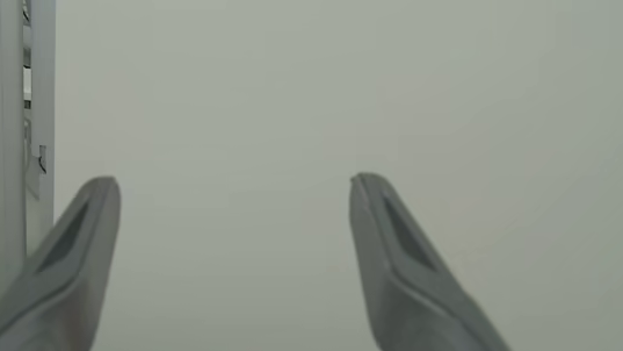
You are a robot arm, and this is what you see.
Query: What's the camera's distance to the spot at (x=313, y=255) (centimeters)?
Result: 64.3
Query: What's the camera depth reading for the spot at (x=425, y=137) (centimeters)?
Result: 60.2
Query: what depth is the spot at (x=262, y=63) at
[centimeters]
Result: 57.3
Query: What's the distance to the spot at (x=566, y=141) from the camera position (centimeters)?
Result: 60.7
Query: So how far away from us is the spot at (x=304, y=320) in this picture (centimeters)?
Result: 66.7
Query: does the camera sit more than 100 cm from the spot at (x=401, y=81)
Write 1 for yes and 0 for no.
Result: 0
